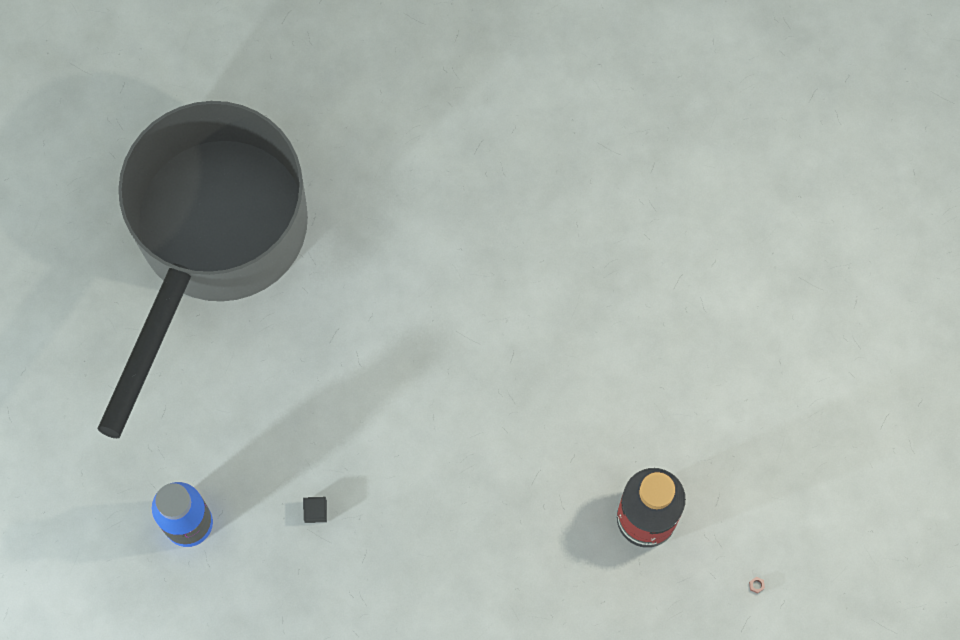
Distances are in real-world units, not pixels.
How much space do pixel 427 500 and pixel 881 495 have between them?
422 millimetres

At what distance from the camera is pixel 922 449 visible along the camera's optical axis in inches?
80.28

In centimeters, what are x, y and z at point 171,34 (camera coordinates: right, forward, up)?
(-30.5, 215.5, 28.2)

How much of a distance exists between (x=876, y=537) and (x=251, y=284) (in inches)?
24.71

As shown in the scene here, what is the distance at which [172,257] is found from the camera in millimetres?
2087

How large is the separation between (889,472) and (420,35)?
0.62 metres

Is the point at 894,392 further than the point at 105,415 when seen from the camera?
Yes

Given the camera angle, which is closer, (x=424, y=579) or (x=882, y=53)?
(x=424, y=579)

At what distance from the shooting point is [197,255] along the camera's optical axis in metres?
2.09

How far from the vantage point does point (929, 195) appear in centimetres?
210.8

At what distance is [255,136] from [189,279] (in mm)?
175

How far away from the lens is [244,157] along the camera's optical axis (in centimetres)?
211.5

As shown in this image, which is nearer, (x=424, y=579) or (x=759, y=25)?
(x=424, y=579)

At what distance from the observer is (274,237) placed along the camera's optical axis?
209.2cm

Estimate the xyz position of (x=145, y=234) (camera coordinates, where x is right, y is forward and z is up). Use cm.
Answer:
(-32.1, 209.3, 8.2)

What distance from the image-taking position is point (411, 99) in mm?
2136

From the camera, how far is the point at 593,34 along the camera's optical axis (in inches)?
84.82

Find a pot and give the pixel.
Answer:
[206, 219]
